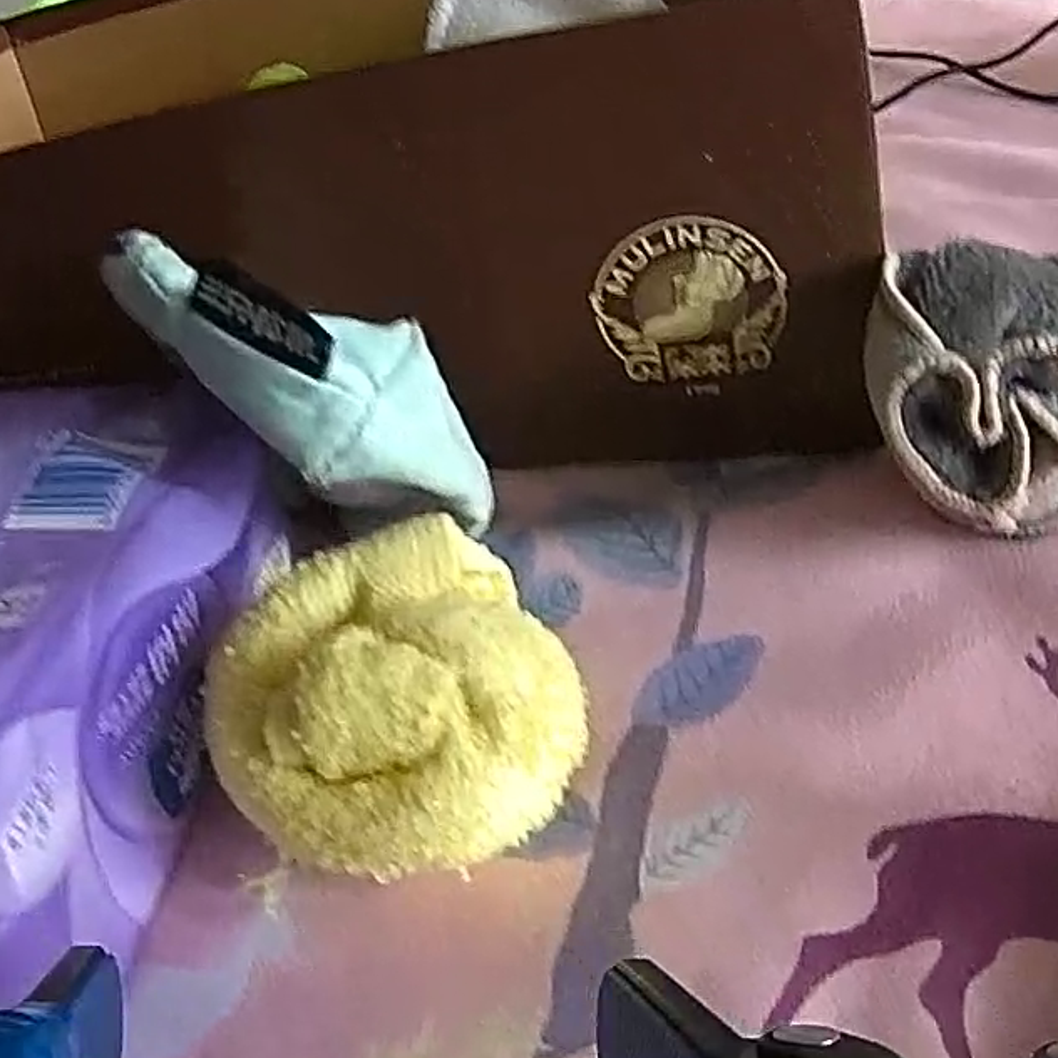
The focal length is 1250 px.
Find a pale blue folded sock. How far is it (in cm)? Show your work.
Pixel: (322, 384)
Edges: (252, 435), (363, 320)
Size in the image = √((363 − 252)² + (435 − 320)²) = 160 px
True size ≈ 2.8 cm
Distance = focal length × true size / size in the image = 1250 × 2.8 / 160 = 21.9 cm
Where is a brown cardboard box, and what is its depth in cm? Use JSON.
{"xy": [539, 248], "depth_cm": 25.5}
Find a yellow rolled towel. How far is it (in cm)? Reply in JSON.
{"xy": [389, 702], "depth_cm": 19.1}
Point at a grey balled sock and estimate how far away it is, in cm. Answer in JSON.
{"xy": [1001, 402], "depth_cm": 20.9}
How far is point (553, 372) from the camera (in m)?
0.278
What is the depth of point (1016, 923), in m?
0.178
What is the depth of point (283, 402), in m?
0.214
